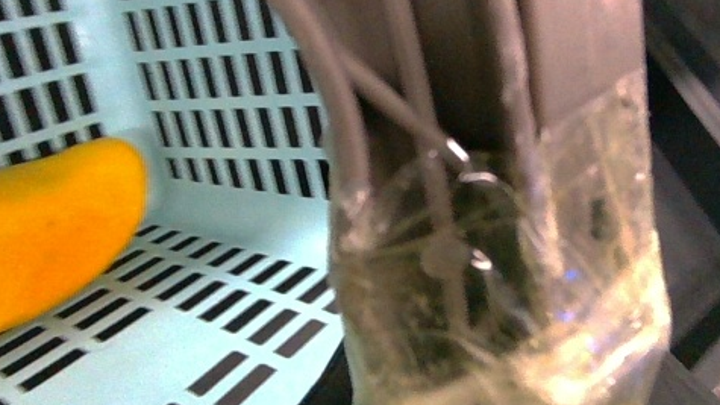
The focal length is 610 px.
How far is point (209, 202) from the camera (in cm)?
31.5
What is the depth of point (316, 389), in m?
0.078
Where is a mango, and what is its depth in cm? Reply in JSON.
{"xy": [26, 240], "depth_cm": 24.8}
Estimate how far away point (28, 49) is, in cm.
28.3
